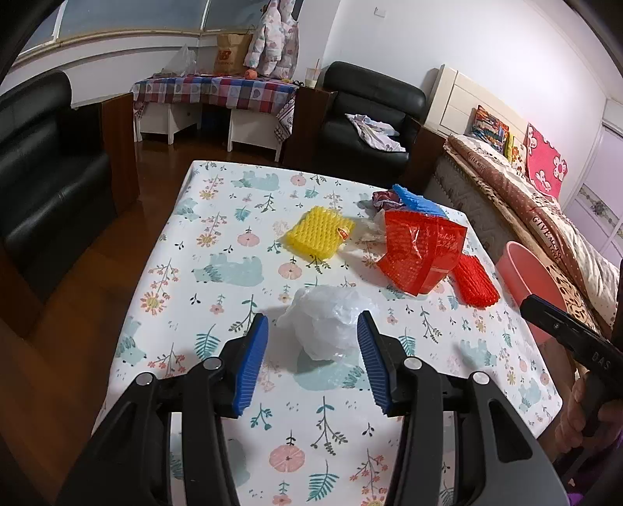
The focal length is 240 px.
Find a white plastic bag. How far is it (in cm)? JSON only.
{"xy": [323, 315], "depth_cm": 15.0}
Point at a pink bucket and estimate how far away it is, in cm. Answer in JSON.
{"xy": [513, 271], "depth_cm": 29.3}
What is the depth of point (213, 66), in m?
1.281
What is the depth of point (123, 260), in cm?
70.2
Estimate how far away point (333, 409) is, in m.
0.147
